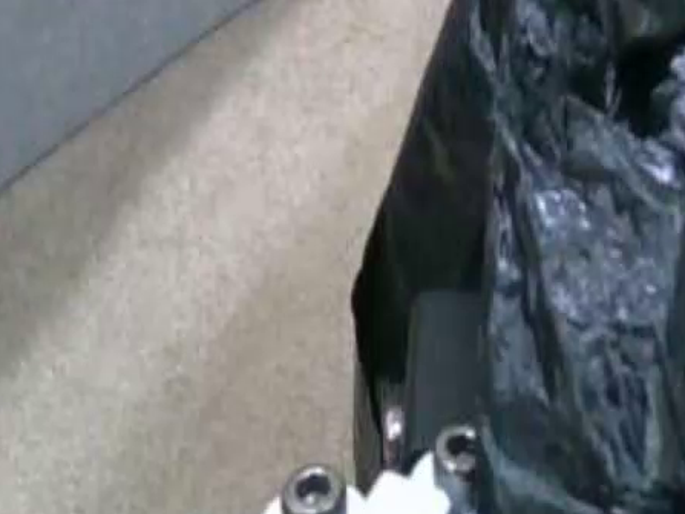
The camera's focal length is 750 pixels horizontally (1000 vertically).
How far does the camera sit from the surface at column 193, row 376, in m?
About 0.509 m from the camera.
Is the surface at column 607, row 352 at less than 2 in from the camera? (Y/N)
N
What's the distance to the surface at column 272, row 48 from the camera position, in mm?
The depth is 647 mm.
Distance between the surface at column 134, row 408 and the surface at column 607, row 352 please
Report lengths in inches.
My estimate is 17.6 in.
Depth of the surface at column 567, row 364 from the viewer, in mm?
The surface at column 567, row 364 sits about 89 mm away.
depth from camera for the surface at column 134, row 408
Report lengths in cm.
It's 50.0 cm away.
